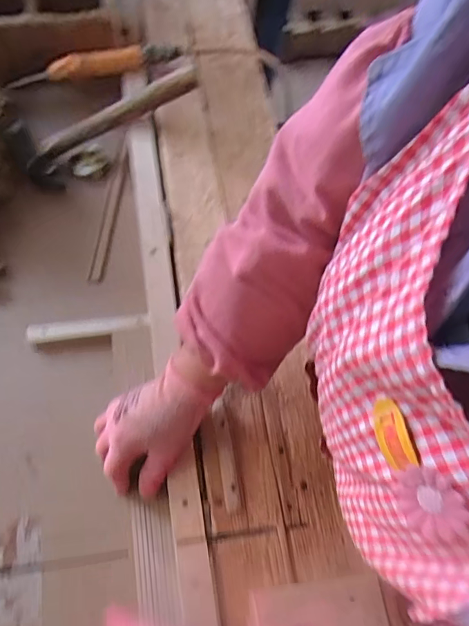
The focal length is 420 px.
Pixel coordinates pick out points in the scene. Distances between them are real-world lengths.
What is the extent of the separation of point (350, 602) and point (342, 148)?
379mm

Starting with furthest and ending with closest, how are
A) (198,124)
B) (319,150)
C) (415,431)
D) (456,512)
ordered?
(198,124) > (319,150) > (415,431) > (456,512)

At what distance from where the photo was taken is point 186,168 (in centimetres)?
62.3

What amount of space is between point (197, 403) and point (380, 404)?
0.629ft

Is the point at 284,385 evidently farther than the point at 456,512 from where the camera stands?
Yes

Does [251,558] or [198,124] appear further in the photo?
[198,124]

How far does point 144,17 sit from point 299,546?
0.873 meters

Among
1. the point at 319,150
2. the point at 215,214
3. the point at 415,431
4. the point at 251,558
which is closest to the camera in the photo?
the point at 415,431

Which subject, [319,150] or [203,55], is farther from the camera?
[203,55]

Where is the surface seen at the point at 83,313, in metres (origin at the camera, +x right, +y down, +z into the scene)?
(-0.186, 0.011, 0.535)

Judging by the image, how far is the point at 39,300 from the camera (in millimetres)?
542

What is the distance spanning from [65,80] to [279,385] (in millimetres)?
577

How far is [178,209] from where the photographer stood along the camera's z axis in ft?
1.936

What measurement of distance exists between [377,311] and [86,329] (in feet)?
1.293

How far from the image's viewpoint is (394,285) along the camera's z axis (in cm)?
20.7

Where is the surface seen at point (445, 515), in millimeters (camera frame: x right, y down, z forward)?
(102, 98, 183)

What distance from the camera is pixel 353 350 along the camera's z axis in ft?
0.729

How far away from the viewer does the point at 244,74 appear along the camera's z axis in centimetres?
75.6

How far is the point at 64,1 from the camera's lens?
792mm

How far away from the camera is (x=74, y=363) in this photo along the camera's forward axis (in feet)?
1.640

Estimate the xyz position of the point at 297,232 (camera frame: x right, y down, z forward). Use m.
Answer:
(0.046, -0.050, 0.326)

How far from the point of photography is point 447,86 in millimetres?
228

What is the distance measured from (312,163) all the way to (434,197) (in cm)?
11.1
